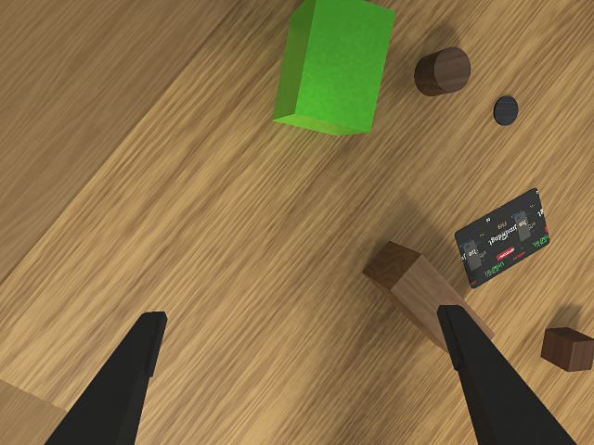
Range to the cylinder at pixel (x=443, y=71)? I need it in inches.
I'd say 10.5 inches.
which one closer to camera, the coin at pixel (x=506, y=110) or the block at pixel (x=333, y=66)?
Looks like the block.
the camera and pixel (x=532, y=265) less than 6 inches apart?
nope
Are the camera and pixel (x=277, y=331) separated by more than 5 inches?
yep
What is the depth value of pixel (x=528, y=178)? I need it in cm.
Its depth is about 33.3 centimetres.
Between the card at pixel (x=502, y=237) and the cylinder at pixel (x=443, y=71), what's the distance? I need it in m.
Around 0.150 metres.
